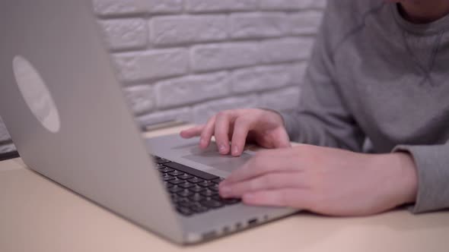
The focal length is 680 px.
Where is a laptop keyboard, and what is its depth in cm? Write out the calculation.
Position in the image: (191, 187)
Edges: (155, 166), (224, 206)
Span in pixels = sqrt((224 - 155)^2 + (206 - 166)^2) = 80 px
Real span ≈ 7.6 cm
Depth = focal length * real span / span in pixels = 680 * 7.6 / 80 = 64.6 cm
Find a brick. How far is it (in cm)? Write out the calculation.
Position in the image: (188, 29)
Edges: (151, 31), (227, 26)
Span in pixels = sqrt((227 - 151)^2 + (31 - 26)^2) = 76 px
Real span ≈ 11.6 cm
Depth = focal length * real span / span in pixels = 680 * 11.6 / 76 = 103.8 cm
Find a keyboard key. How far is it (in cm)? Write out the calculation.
Position in the image: (191, 171)
Edges: (164, 163), (218, 177)
Span in pixels = sqrt((218 - 164)^2 + (177 - 163)^2) = 56 px
Real span ≈ 5.7 cm
Depth = focal length * real span / span in pixels = 680 * 5.7 / 56 = 69.2 cm
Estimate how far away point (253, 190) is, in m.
0.626
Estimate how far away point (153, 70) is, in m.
1.017
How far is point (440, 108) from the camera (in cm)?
84.1
